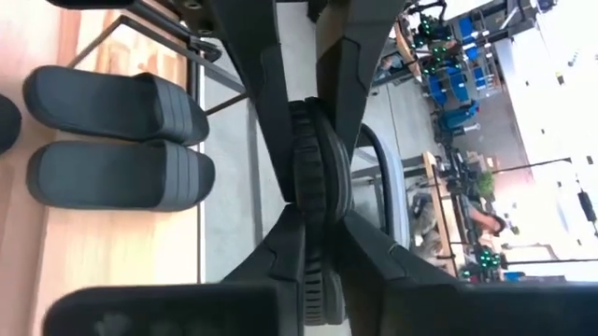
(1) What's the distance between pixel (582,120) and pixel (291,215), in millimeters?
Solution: about 5286 millimeters
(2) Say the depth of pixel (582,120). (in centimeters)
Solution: about 386.6 centimeters
